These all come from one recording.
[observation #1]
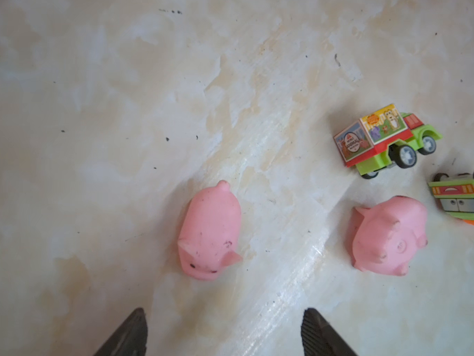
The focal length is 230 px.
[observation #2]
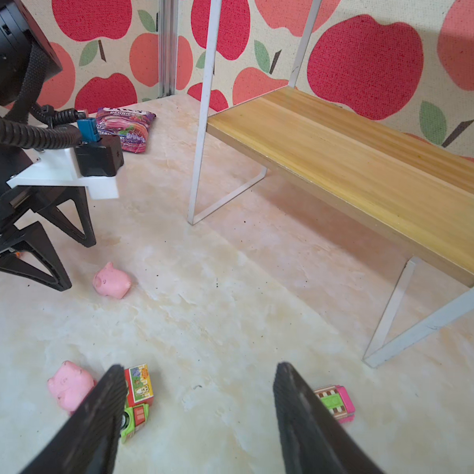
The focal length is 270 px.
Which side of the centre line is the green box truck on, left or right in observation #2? left
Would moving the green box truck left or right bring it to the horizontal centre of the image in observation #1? left
